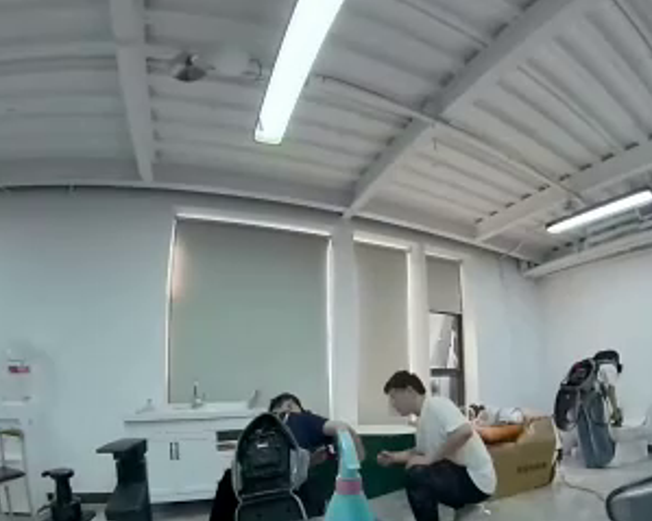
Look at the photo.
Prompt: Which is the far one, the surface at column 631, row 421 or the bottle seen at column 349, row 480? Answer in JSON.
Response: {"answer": "surface at column 631, row 421"}

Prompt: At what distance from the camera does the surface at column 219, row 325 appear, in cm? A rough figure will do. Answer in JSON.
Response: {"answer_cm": 302}

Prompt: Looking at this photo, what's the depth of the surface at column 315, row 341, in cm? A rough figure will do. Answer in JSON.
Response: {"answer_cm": 333}

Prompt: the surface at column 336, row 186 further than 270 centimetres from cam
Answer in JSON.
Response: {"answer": true}

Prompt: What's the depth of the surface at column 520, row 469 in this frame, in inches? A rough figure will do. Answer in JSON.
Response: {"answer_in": 80}

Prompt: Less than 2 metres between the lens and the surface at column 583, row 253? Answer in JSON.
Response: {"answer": false}

